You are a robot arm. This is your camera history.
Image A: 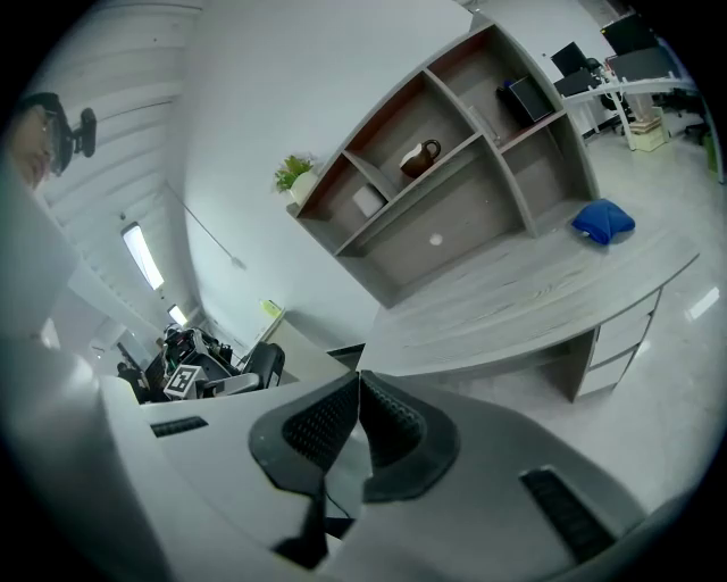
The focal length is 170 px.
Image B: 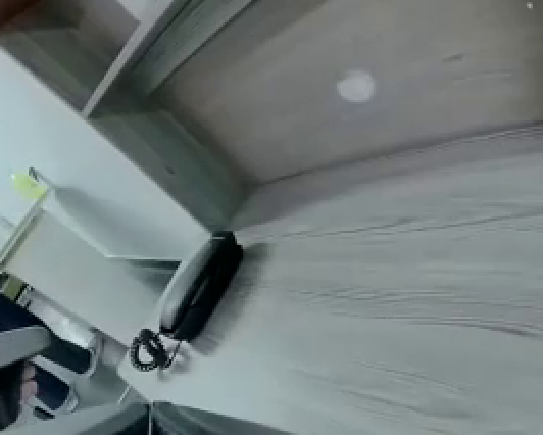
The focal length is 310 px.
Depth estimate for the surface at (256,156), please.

58.8 centimetres.

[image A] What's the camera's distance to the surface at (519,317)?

29.3 centimetres.

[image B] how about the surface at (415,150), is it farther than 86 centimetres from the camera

No.

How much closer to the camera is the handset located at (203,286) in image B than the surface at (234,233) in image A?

64.3 centimetres.

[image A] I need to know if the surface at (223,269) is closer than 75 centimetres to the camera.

No.

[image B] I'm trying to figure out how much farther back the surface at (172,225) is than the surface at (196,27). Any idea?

72.7 centimetres.

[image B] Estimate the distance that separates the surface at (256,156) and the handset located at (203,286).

27.0 centimetres.

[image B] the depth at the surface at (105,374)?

125.9 centimetres.

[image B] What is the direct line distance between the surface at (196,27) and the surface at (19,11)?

30.6 centimetres.

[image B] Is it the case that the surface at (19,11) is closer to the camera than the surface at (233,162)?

Yes.

